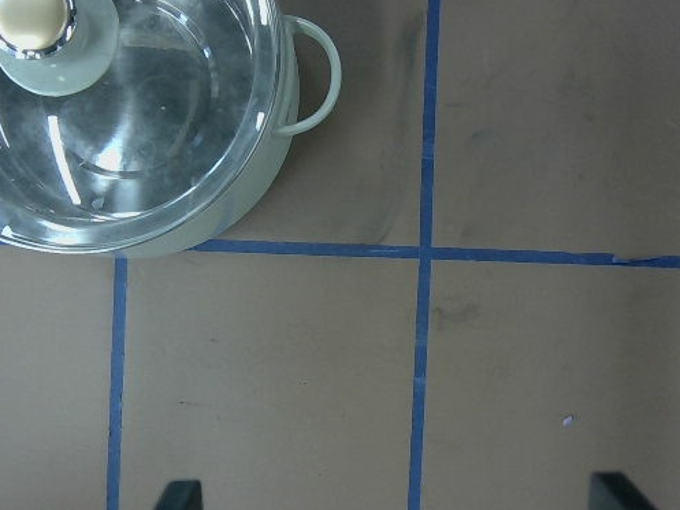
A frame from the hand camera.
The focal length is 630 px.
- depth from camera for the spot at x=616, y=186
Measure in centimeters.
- 50.5 cm
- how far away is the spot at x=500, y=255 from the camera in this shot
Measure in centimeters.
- 50.6 cm
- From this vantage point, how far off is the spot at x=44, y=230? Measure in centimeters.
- 38.1 cm
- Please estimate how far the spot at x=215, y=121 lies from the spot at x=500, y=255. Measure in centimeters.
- 24.7 cm
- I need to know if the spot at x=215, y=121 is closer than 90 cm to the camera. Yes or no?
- Yes
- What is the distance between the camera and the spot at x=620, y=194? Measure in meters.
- 0.505 m
